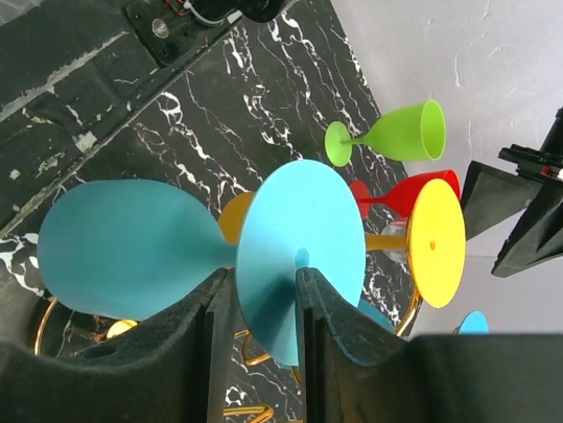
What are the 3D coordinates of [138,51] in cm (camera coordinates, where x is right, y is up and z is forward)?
(-15.0, 16.7, 43.6)

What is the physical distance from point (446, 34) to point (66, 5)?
556mm

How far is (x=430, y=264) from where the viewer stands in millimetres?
233

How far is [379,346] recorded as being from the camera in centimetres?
7.4

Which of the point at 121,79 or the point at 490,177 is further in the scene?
the point at 121,79

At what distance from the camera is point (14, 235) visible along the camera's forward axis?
346 millimetres

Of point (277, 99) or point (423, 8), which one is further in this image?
point (423, 8)

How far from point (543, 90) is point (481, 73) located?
0.325 ft

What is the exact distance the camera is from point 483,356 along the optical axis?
0.105ft

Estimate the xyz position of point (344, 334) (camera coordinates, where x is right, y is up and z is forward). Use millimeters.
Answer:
(13, -25, 81)

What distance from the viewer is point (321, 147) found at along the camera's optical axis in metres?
0.66

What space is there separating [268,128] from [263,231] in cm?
44.4

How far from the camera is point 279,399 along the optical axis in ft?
1.89

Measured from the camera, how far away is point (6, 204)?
0.34 meters

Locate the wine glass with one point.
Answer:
[301,233]

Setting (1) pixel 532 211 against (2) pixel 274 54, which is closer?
(1) pixel 532 211

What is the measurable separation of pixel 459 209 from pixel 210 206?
0.31 m

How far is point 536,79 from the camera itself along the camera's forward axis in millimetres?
647
